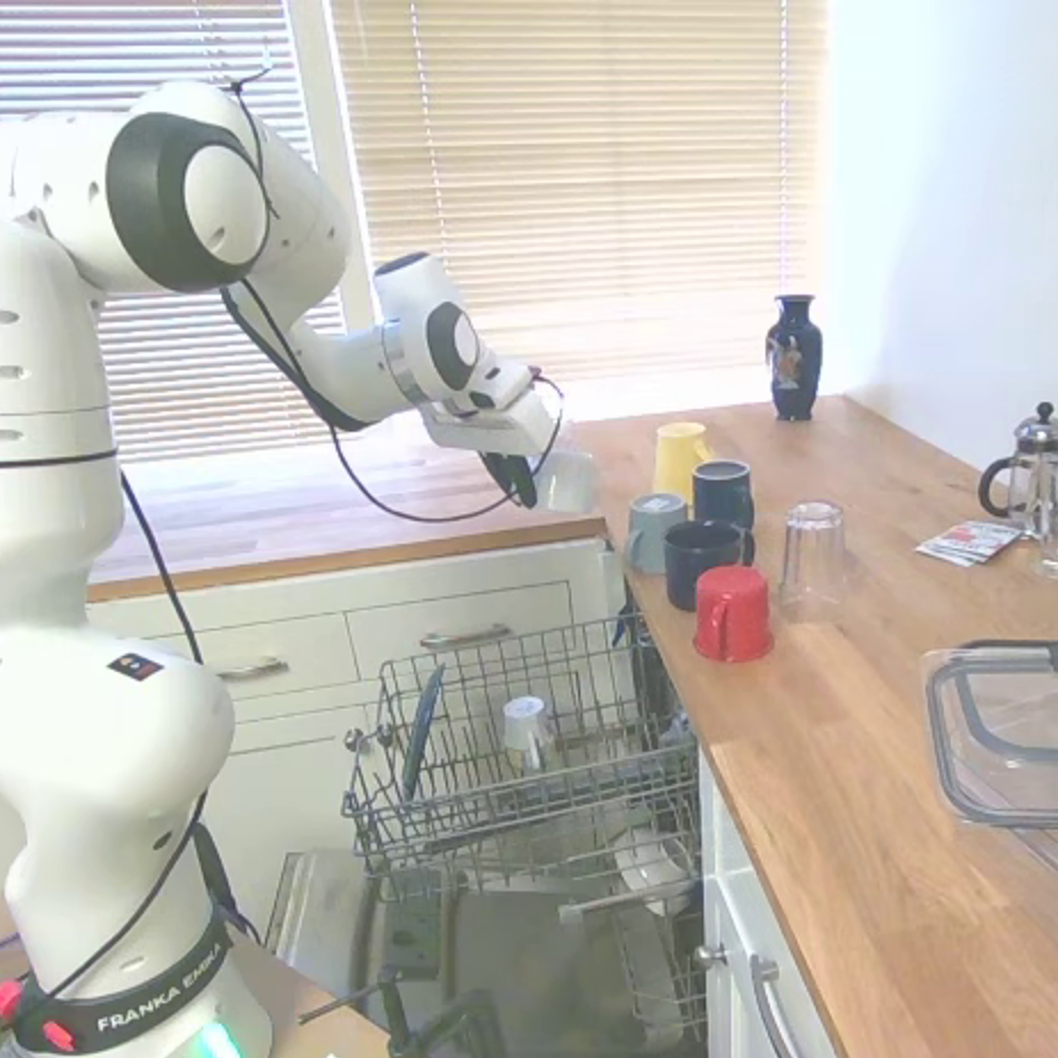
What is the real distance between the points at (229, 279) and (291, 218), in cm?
13.6
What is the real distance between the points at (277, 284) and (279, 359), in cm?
14.7
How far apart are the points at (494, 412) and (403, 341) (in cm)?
15.5
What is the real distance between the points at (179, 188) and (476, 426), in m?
0.583
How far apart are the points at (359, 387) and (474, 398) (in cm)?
14.1
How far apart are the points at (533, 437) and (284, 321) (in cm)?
32.4
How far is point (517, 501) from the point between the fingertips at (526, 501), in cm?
1.3
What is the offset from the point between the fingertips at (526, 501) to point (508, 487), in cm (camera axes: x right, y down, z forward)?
-2.1, -1.7, -2.1
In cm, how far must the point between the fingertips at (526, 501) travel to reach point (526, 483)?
3.8
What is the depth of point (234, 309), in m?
0.785
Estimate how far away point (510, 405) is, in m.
1.034
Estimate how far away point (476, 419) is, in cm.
109.1
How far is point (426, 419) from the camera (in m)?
1.144
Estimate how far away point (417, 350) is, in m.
0.910
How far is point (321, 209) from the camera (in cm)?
70.5
